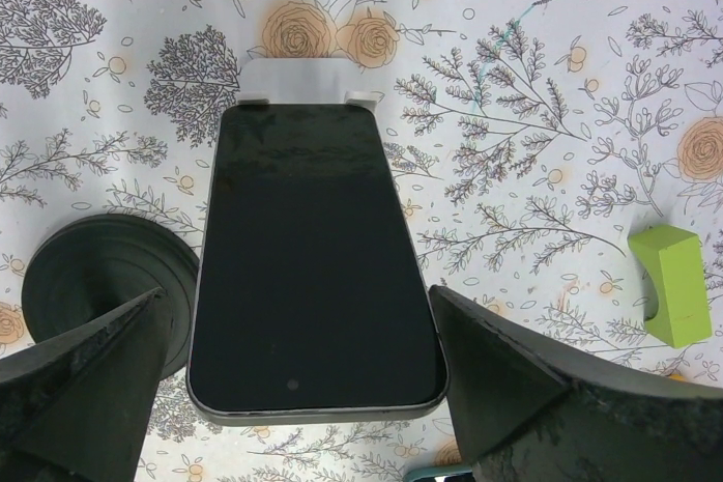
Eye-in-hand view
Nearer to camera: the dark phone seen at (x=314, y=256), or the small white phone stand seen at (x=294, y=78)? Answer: The dark phone.
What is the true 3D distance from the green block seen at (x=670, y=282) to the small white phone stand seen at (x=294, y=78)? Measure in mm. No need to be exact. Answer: ~259 millimetres.
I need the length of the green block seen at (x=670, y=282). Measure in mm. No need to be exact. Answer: ~81 millimetres.
